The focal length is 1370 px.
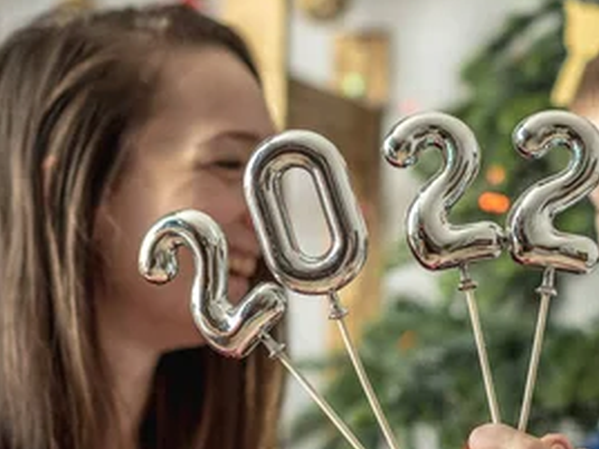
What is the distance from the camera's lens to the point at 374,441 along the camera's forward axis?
6.18 feet

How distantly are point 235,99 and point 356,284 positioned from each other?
55.6 inches

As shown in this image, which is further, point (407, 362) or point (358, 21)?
point (358, 21)

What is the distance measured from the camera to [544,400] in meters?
1.71

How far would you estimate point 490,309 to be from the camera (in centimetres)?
188

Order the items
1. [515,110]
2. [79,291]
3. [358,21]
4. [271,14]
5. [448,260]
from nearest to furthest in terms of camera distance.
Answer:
[448,260] → [79,291] → [515,110] → [271,14] → [358,21]

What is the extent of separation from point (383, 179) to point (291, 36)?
459 millimetres

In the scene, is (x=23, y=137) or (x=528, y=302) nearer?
(x=23, y=137)

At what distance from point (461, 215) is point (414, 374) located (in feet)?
0.73

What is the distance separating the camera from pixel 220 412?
1300 mm

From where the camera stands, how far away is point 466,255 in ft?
2.64

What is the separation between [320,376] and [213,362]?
146 centimetres

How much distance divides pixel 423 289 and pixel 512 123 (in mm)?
1040

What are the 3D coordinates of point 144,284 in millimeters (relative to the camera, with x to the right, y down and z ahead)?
(-128, 50, 1149)

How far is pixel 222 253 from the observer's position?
0.84 metres

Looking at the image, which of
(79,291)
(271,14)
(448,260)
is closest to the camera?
(448,260)

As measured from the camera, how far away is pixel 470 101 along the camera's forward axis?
190 centimetres

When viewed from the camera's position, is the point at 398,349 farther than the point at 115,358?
Yes

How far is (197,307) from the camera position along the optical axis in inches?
32.8

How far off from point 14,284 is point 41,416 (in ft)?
0.37

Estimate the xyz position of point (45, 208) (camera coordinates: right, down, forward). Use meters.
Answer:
(-0.21, -0.01, 1.15)

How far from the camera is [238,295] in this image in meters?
1.12

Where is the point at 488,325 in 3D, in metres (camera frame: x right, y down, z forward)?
(0.25, 0.13, 1.82)
